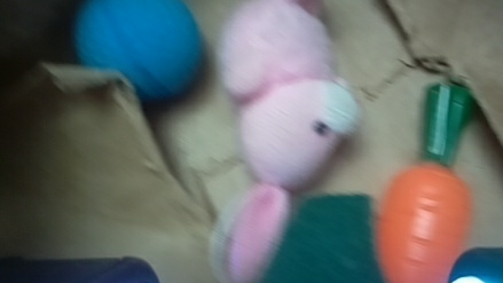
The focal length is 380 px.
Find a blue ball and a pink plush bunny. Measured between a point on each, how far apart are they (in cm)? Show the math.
Blue ball: at (139, 37), depth ≈ 11.3 cm
Pink plush bunny: at (289, 118), depth ≈ 11.2 cm
Difference across the image ≈ 5.2 cm
Depth difference = 11.3 - 11.2 = 0.1 cm
Distance = √(difference across the image² + depth difference²) = √(5.2² + 0.1²) = 5.2 cm
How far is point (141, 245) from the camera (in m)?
0.131
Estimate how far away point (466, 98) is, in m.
0.133
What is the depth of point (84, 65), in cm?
11.4
